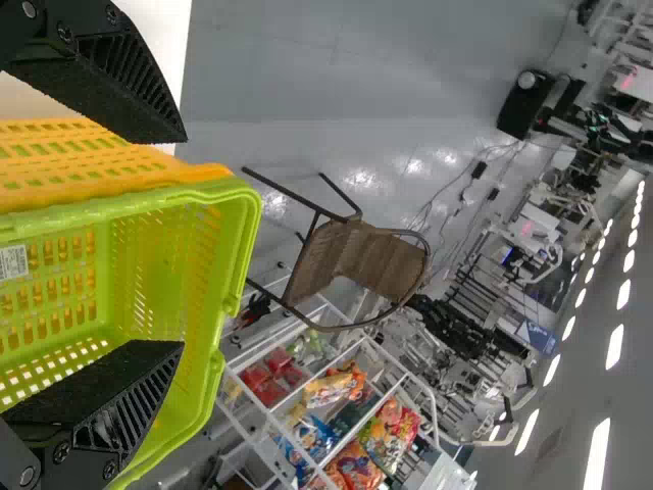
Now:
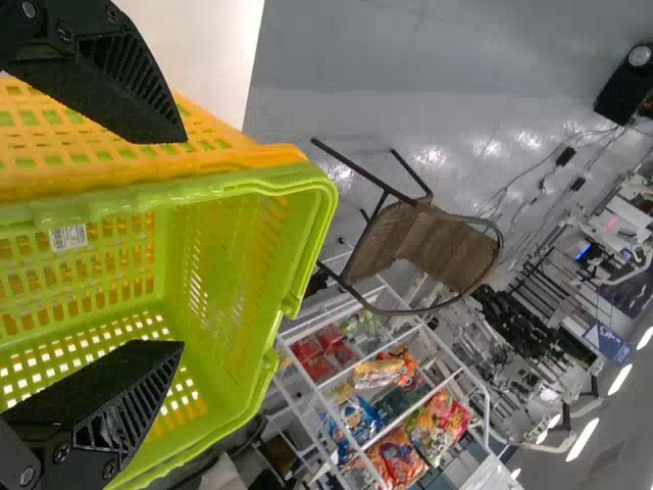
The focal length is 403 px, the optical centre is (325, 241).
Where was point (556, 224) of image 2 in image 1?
[480, 232]
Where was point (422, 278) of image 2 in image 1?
[363, 294]
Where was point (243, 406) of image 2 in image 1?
[194, 415]
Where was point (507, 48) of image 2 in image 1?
[415, 76]
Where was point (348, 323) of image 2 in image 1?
[294, 345]
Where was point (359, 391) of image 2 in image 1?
[312, 410]
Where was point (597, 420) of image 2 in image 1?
[537, 411]
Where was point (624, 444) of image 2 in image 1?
[562, 429]
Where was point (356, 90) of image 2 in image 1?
[281, 119]
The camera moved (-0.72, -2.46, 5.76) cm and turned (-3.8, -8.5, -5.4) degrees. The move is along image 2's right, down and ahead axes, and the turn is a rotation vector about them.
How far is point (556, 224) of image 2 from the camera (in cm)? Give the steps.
Same point in image 1: (480, 232)
Lens distortion: small
Without the rotation = (480, 232) rotated by (3.8, 8.5, 5.4) degrees = (555, 222)
Parallax in y = 222 - 224 = -2 px, too small to triangulate
Depth ≈ 629.7 cm
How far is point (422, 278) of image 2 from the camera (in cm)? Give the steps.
Same point in image 1: (363, 294)
Lens distortion: small
Without the rotation = (363, 294) rotated by (3.8, 8.5, 5.4) degrees = (420, 274)
Parallax in y = 274 - 278 = -4 px, too small to triangulate
Depth ≈ 348.5 cm
